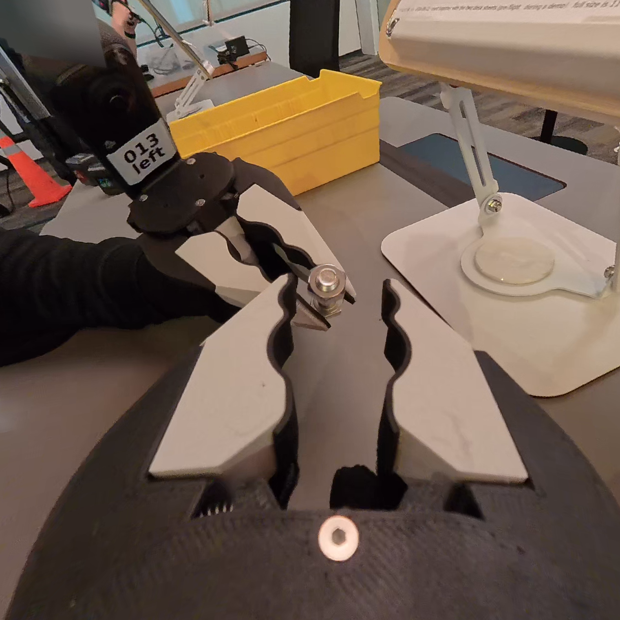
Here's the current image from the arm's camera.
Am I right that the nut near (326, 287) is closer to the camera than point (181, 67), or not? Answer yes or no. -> yes
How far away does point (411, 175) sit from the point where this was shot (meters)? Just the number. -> 0.447
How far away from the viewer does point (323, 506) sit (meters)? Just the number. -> 0.193
